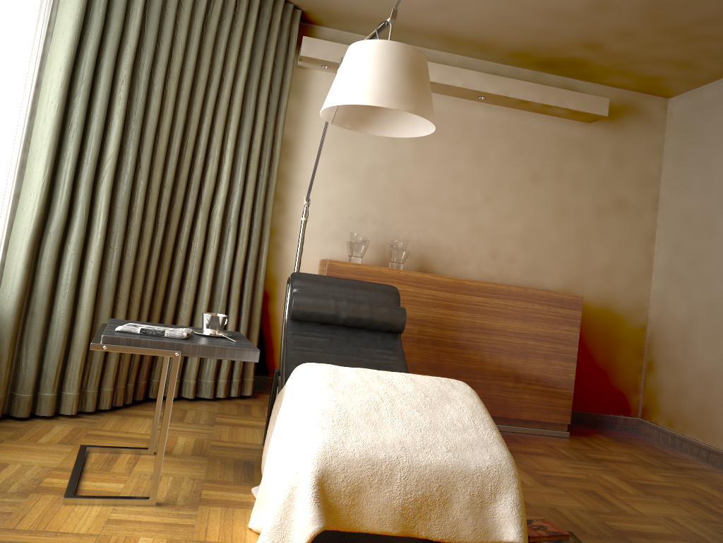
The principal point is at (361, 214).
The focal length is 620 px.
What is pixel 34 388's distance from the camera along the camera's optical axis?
2784mm

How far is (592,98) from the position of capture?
14.3 ft

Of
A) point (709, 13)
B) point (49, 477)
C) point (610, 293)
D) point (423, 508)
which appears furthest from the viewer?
point (610, 293)

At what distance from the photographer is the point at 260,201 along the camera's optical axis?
12.5 ft

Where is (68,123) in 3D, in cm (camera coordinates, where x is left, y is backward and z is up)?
(133, -282, 41)

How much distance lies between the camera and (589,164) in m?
4.58

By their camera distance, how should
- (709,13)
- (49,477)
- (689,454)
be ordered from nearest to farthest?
(49,477) < (709,13) < (689,454)

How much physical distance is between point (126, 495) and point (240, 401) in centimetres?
163

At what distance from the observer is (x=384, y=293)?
319 cm

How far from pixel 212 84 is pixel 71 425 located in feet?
6.15

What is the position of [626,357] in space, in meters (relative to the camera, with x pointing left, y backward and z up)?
(-1.92, -4.51, -1.03)

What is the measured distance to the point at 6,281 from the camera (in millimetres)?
2677

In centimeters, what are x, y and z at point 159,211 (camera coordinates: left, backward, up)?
(105, -326, 2)

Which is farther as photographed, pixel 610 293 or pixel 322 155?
pixel 610 293

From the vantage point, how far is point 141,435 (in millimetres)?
2730

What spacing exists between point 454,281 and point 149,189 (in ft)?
6.14

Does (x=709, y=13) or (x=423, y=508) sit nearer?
(x=423, y=508)

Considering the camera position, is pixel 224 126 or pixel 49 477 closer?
pixel 49 477

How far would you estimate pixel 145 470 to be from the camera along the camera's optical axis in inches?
91.0

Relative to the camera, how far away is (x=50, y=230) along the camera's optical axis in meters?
2.77

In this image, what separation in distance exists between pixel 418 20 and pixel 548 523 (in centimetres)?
294

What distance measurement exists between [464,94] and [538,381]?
6.45ft

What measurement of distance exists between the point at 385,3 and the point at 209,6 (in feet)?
3.43
